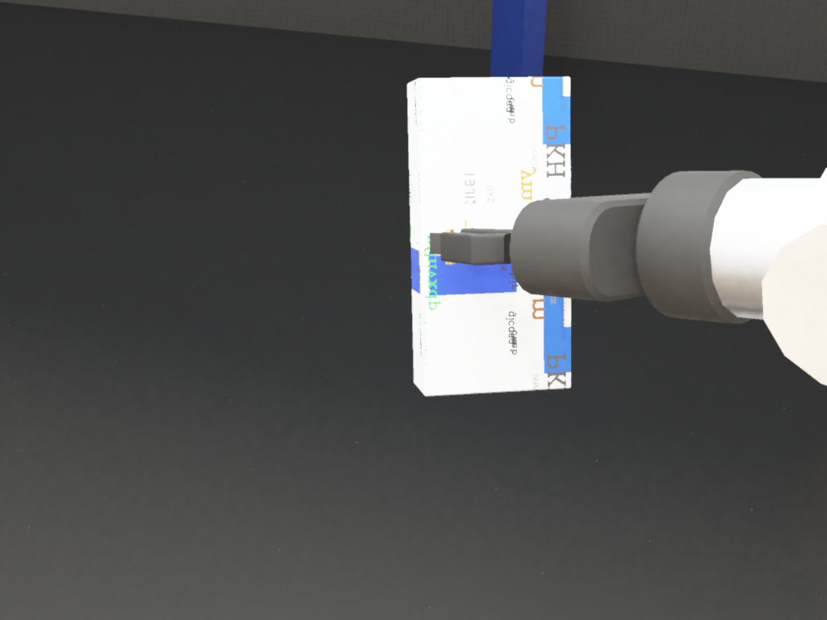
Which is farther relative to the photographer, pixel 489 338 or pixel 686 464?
pixel 686 464

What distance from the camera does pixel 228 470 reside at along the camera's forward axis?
6.199 feet

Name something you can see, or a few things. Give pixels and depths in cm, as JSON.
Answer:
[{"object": "box", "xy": [484, 184], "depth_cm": 63.2}]

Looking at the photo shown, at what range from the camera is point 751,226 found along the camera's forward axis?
495 mm

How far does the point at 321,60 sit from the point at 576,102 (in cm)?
74.3

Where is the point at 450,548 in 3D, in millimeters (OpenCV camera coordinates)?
(58, 377, 1747)

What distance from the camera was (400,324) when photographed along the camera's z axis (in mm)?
2193

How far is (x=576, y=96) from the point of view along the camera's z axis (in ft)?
9.626

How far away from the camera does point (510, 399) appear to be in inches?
79.34

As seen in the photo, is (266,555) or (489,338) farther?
(266,555)

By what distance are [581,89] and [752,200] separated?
8.335 ft

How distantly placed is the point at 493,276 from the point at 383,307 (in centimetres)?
160.0

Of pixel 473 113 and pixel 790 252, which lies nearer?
pixel 790 252

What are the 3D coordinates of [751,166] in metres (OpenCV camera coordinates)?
(0.805, -0.341, 2.636)

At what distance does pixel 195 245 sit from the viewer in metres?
2.424

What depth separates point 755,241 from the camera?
0.492m

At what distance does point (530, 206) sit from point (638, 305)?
1.722 metres

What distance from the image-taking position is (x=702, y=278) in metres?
0.511
